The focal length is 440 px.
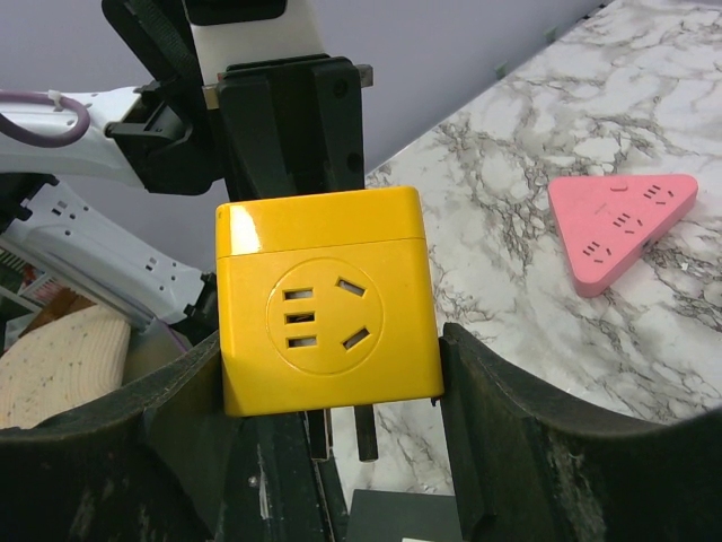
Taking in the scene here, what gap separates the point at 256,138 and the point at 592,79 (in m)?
0.619

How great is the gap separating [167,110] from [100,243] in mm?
244

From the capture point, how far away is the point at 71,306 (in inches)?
87.40

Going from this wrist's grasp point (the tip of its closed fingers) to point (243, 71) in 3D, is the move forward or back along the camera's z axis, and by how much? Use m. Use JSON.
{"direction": "forward", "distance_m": 0.035}

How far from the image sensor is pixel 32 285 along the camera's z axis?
2304 mm

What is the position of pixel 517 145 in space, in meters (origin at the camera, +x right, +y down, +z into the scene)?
(0.218, -0.184, 0.628)

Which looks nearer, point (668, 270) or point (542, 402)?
point (542, 402)

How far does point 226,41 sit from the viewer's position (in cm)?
18.8

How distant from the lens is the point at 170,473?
0.082 m

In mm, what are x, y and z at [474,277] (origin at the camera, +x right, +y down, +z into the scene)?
(131, 4, 529)

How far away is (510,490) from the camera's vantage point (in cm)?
7.5

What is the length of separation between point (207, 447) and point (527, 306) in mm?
425

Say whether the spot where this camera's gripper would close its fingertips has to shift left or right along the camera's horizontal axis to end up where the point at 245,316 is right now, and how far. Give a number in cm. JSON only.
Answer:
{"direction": "left", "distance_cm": 2.6}

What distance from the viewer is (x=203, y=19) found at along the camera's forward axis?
7.09 inches

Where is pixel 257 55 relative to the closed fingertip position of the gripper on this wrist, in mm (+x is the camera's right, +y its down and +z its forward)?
(-42, -116, 46)

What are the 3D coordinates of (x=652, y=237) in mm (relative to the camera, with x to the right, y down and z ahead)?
(278, -35, 423)

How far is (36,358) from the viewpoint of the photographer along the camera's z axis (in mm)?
816

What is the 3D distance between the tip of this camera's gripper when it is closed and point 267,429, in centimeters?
45.5

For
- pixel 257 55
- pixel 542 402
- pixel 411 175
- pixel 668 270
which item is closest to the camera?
pixel 542 402

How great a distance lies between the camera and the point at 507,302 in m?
0.486

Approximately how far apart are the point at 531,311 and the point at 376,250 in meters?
0.387

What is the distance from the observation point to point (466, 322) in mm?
498

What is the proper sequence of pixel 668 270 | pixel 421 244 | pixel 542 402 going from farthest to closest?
pixel 668 270, pixel 421 244, pixel 542 402

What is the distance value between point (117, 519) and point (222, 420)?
4.6 cm

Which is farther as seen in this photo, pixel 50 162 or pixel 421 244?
pixel 50 162

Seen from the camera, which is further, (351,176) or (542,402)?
(351,176)
